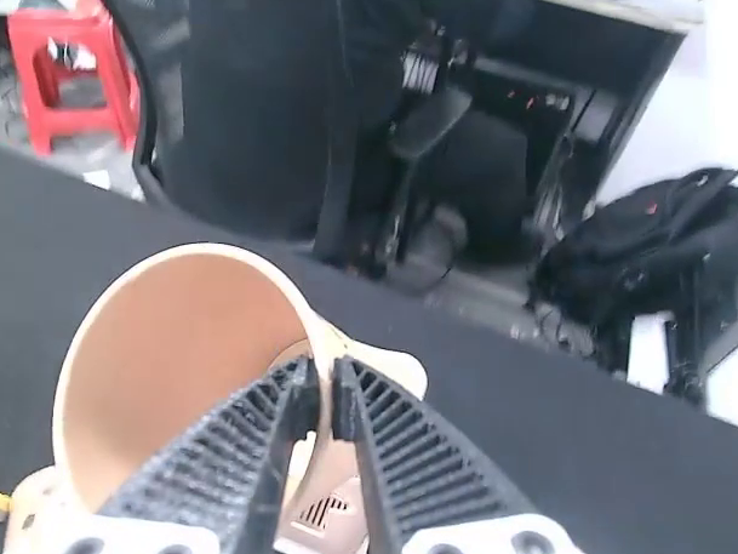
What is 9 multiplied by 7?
Sixty-three

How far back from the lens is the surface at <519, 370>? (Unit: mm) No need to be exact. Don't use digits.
Four hundred sixty-four millimetres

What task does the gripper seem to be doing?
Gripping a cup-like container by its rim

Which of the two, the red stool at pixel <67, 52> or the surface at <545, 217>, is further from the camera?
The red stool at pixel <67, 52>

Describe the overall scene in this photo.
A gripper with two dark, ribbed fingers is at a pale, peach-coloured, cup-like container on a dark surface. Beyond it are a black office chair, a red plastic stool and a black bag. The background is somewhat blurry and looks like an indoor workspace.

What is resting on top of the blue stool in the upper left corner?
The stool in the upper left corner is red, not blue.

